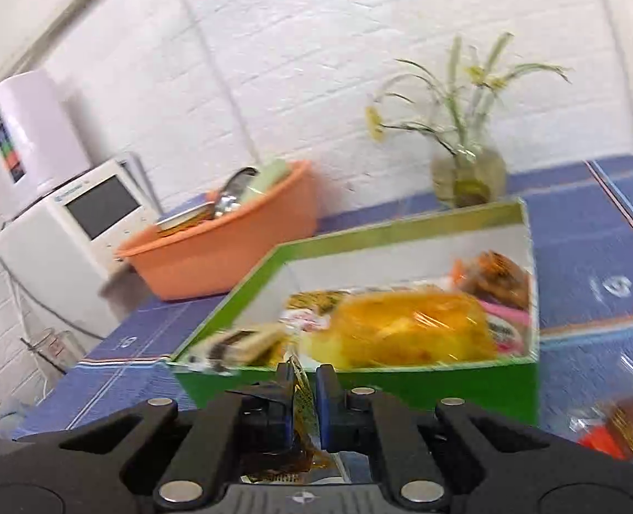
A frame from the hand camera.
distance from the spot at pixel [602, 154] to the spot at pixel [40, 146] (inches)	39.7
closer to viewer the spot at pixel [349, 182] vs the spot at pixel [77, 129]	spot at pixel [349, 182]
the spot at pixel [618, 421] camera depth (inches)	6.3
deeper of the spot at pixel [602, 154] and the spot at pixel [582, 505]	spot at pixel [602, 154]
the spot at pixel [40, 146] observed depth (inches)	26.6
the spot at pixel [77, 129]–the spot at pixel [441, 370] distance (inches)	38.7
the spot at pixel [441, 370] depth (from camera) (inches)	7.7
